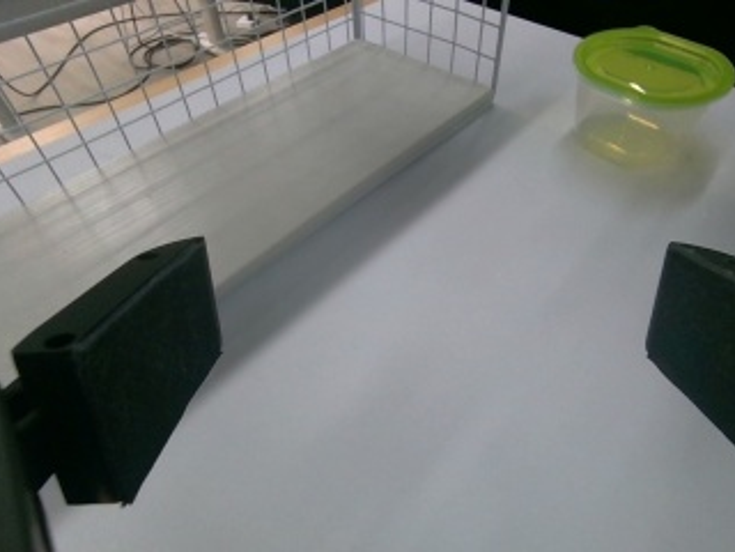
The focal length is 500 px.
Straight-line distance, point 95,332 to point 573,511? Report lengths in inches.
8.1
I need to know: is point 573,511 over 20 inches from the camera? Reply YES or NO.
NO
Can you see whether the green lid at 655,97 or point 35,415 is farther from the camera?
green lid at 655,97
how much deeper in the frame is point 302,116 than point 602,208
Report lengths in inches.
2.3
Depth estimate for point 95,332, please. Report lengths in inches.
2.6
Find the distance between point 602,196 and the camera. Report lengths in inches.
13.1
What's the depth to point 662,224? Report lengths in inches.
12.3
